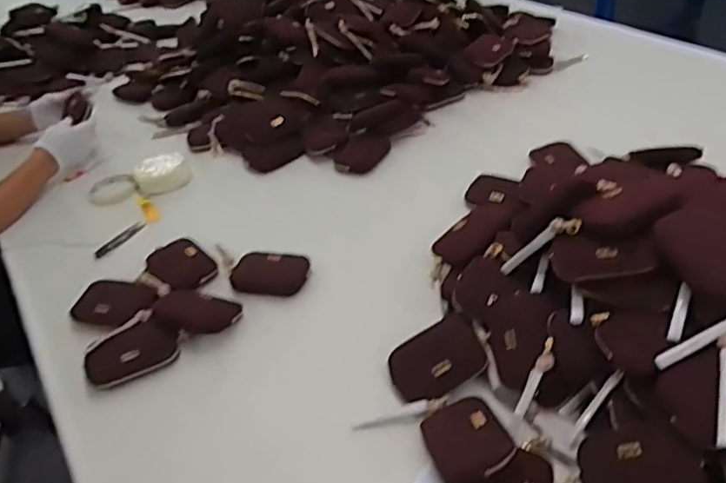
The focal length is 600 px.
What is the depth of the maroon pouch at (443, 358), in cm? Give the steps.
Edges: (394, 389), (478, 336)
Actual size ≈ 12.2 cm
Size in the image = √((478 - 394)² + (389 - 336)²) = 99 px
Depth = focal length × actual size / size in the image = 600 × 12.2 / 99 = 73.9 cm
